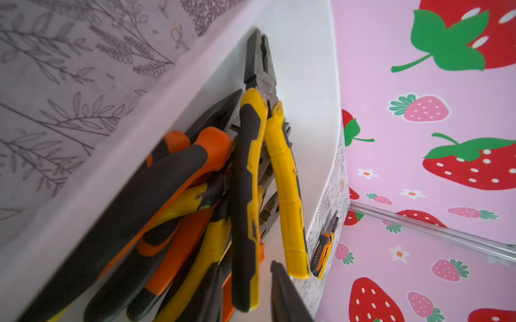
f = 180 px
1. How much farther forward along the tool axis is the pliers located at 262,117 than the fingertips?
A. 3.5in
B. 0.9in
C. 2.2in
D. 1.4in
D. 1.4in
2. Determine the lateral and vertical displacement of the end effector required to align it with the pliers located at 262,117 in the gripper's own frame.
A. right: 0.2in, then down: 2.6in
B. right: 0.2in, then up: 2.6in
B. right: 0.2in, then up: 2.6in
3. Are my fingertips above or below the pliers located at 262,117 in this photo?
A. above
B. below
B. below
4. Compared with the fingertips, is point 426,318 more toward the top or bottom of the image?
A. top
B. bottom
B. bottom
